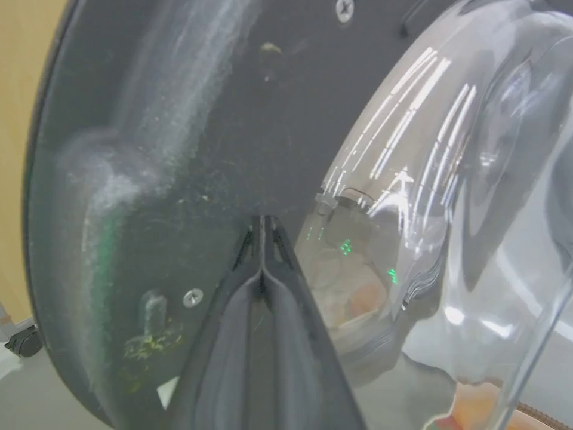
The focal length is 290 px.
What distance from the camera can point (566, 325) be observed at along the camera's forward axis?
438mm

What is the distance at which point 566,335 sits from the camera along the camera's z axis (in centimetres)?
43.5

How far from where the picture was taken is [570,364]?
1.459 feet

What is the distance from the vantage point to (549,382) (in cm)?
47.5
